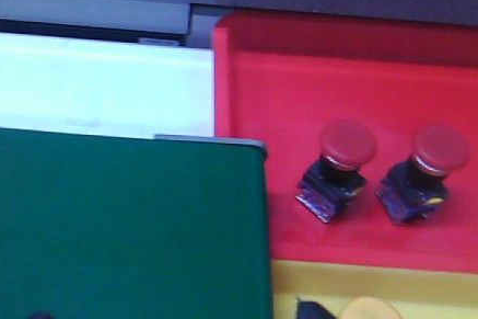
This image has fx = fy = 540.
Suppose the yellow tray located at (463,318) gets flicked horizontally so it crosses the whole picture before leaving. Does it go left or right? left
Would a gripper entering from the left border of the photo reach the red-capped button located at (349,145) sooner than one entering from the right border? no
